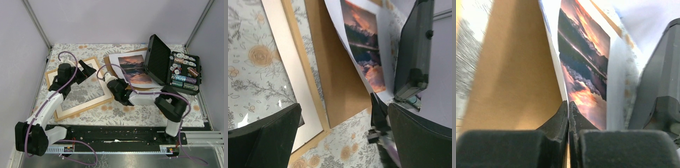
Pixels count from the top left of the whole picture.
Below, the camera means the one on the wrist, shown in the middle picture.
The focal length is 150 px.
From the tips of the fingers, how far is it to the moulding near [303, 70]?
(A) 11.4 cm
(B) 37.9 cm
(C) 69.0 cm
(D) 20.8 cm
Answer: D
